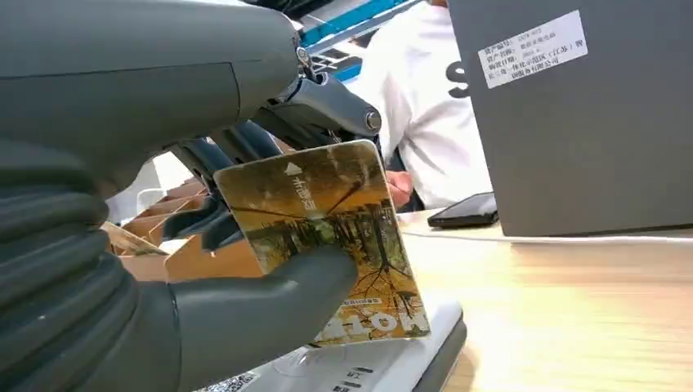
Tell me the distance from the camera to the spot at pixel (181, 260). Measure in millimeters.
237 millimetres
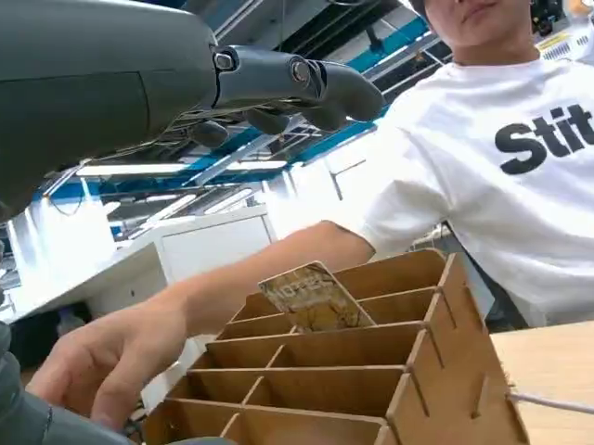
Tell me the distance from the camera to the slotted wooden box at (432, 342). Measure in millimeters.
191 millimetres
